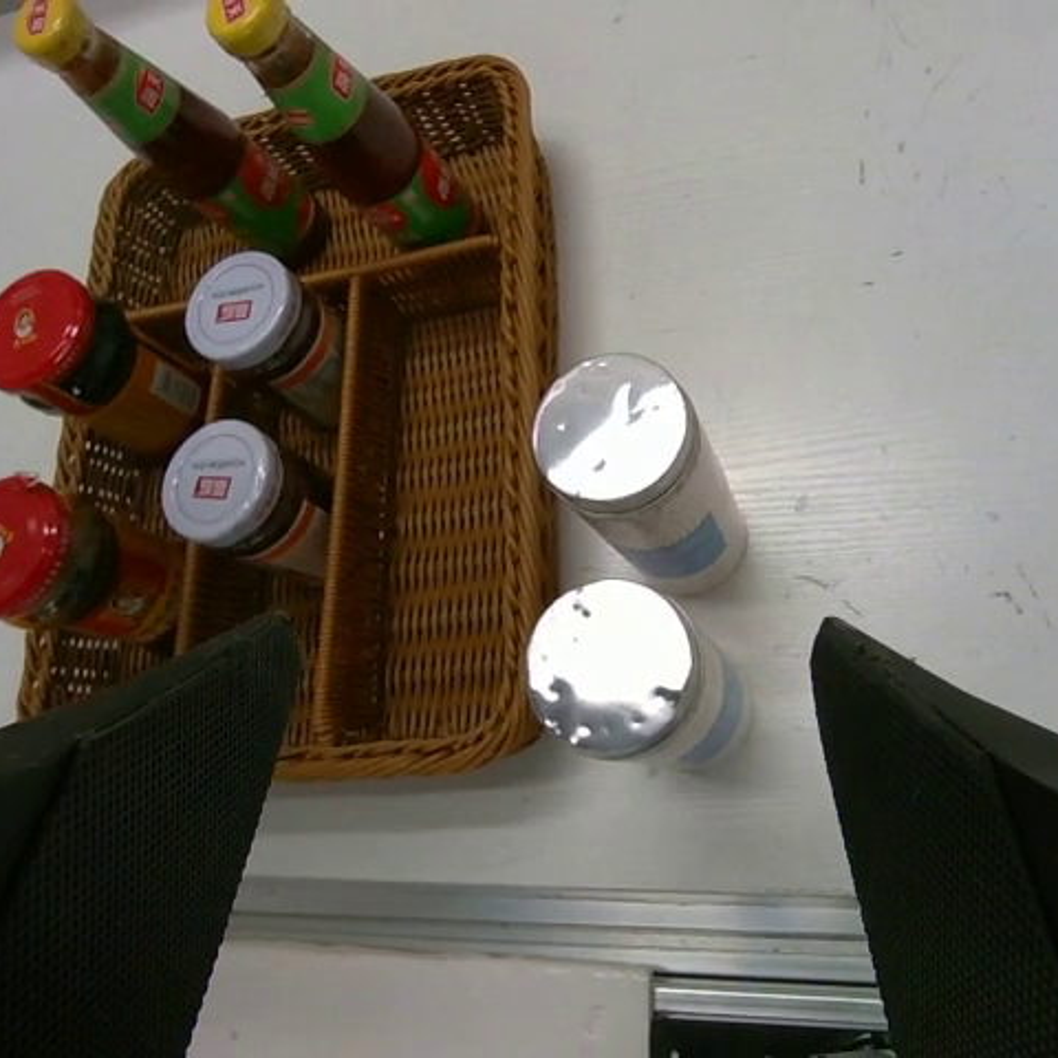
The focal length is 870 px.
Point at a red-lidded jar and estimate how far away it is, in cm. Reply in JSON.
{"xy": [31, 556], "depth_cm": 37.3}
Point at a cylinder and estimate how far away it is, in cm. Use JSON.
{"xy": [624, 452], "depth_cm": 29.9}
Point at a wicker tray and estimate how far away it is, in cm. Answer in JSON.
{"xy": [439, 585], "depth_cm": 46.3}
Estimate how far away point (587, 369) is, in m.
0.311
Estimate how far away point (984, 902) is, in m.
0.086
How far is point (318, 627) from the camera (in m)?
0.483
